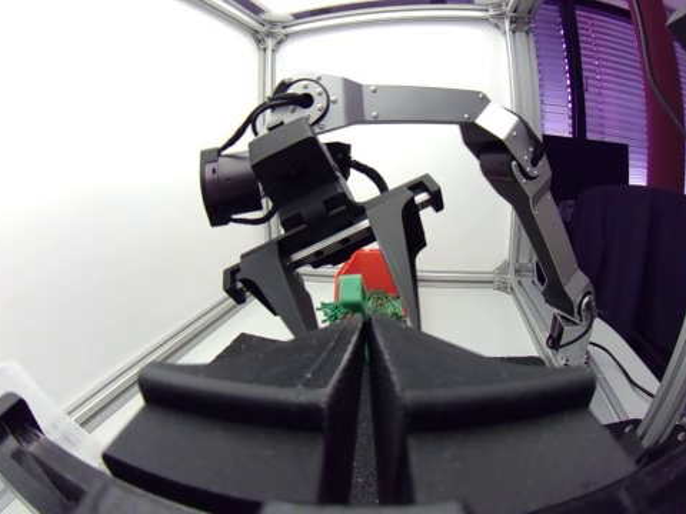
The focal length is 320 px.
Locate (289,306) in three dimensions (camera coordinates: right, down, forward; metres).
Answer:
(-0.031, 0.029, 0.184)

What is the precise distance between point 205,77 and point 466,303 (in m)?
0.842

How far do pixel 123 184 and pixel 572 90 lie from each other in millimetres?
2895

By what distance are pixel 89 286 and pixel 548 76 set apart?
117.63 inches

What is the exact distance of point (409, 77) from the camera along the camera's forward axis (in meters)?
0.771

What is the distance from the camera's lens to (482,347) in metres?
0.564

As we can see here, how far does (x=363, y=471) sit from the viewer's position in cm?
31.7

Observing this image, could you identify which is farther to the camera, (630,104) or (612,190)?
(630,104)

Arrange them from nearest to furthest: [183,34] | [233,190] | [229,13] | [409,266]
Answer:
[409,266] < [233,190] < [183,34] < [229,13]

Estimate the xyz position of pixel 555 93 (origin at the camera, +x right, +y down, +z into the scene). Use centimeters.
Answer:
(171.4, -130.9, 196.6)

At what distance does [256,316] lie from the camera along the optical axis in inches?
29.84

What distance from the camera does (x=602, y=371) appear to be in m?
0.393

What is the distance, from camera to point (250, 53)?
0.783 meters

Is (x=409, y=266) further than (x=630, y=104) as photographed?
No

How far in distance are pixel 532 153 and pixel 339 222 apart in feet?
0.951

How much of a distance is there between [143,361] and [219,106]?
0.604 m

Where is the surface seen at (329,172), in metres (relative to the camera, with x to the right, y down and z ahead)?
(-0.009, -0.054, 0.201)

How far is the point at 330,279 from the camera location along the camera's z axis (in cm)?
95.4

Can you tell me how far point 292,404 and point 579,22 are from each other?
3.413 meters

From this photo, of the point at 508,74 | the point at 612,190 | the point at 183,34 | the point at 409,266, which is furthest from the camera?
the point at 612,190

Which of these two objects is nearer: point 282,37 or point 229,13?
point 229,13

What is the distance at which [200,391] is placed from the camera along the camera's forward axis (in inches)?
1.55

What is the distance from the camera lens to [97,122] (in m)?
0.387
